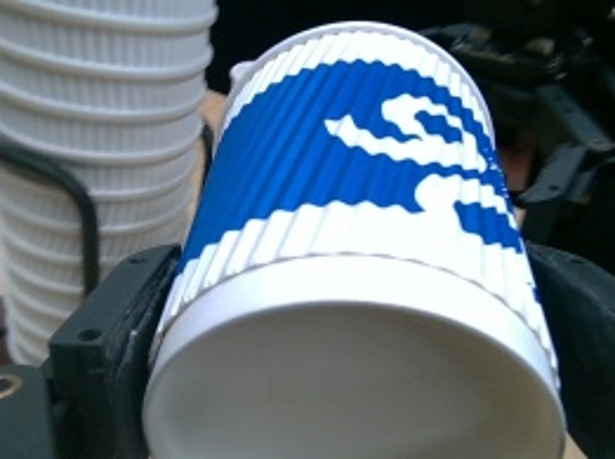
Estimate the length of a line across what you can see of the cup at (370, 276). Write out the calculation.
Actual size ~ 5.1 cm
Endpoints: (177, 276), (531, 276)
Size in the image = 531 - 177 = 354 px
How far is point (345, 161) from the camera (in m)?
0.075
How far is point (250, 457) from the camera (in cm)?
8.0
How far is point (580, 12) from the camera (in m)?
0.205
